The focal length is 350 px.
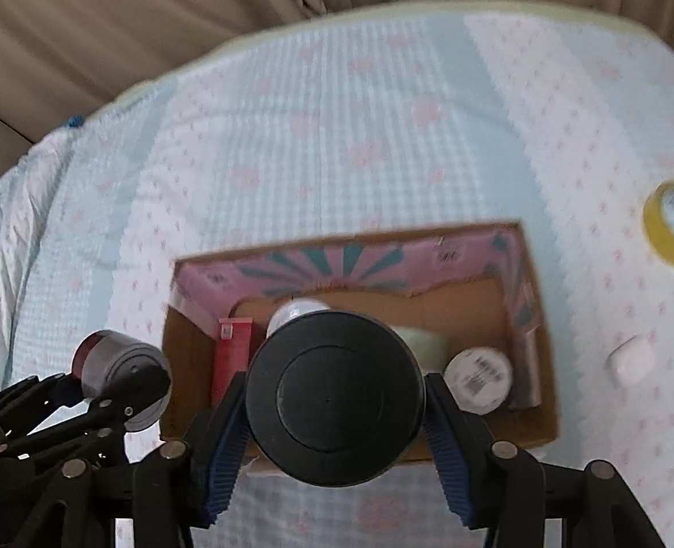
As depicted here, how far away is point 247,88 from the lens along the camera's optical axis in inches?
21.32

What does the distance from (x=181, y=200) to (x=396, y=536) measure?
50.8cm

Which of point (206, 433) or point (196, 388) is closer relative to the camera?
point (206, 433)

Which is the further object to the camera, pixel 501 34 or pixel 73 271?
pixel 73 271

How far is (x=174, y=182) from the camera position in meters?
0.502

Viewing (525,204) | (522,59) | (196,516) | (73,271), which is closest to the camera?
(196,516)

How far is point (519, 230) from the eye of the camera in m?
0.240

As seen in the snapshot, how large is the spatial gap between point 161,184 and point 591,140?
2.083 feet

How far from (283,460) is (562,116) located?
49.4cm

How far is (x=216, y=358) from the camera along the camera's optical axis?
1.092 feet

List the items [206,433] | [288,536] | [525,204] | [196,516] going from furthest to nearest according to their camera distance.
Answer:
1. [525,204]
2. [288,536]
3. [206,433]
4. [196,516]

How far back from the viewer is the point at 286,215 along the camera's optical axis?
0.416 meters

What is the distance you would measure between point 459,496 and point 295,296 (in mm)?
307

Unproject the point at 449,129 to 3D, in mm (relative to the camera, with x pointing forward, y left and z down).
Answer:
(399, -140, -182)

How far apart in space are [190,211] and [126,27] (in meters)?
0.611

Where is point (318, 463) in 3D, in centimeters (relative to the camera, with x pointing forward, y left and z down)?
(8.9, 0.5, 5.3)

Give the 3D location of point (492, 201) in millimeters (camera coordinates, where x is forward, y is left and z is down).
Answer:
(352, -169, -81)

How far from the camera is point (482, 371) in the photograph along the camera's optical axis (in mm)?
203

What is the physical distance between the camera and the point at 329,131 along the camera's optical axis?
0.447 metres

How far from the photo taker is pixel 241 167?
46.7cm

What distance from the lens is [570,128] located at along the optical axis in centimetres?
35.4

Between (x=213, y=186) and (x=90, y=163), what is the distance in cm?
44.2
